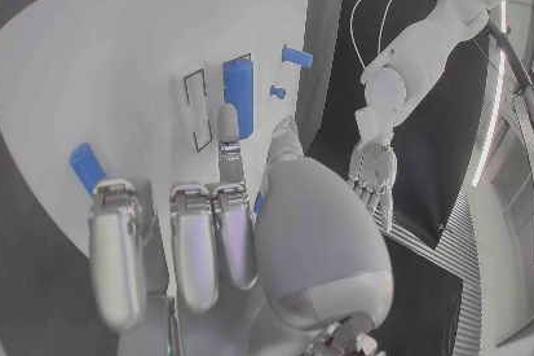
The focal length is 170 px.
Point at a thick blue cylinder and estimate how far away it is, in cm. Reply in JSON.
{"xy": [238, 73], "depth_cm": 14.1}
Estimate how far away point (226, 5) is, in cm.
13.0
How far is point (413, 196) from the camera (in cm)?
83.5
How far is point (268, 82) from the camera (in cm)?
23.0
